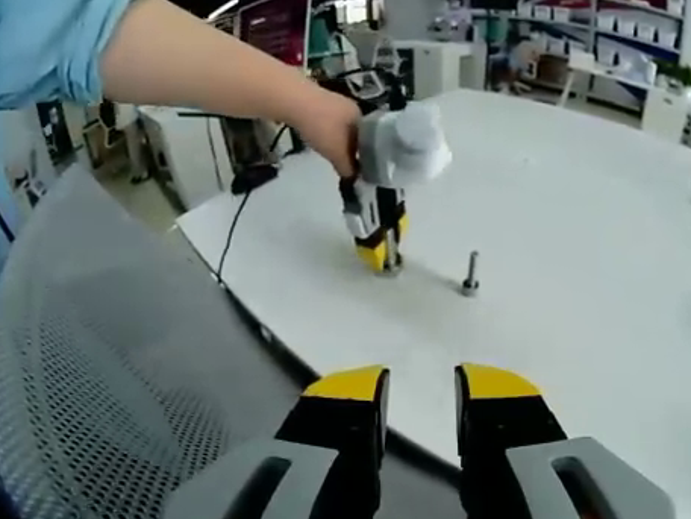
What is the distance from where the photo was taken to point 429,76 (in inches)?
126.31

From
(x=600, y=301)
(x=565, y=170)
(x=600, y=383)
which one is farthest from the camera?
(x=565, y=170)

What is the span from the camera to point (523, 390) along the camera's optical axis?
0.266ft

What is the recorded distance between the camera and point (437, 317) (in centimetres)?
33.9

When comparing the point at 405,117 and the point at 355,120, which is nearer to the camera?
the point at 405,117

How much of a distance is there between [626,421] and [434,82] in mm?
3800

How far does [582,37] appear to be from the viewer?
3.052 metres

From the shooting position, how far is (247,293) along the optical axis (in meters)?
0.419

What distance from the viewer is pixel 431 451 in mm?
233

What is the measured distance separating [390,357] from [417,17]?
6.479 metres

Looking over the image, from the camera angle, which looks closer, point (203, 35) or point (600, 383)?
point (203, 35)

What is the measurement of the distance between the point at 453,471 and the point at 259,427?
0.595 feet

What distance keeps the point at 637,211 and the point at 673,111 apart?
2542 millimetres

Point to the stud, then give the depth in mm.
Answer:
(472, 273), 339 mm

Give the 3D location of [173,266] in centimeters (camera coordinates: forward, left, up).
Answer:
(49.5, 29.7, -1.9)

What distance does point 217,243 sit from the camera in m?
0.523

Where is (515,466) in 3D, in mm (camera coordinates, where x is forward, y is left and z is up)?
(51, -33, -46)

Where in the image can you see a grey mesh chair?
[96, 377]

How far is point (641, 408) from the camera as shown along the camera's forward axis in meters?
0.186
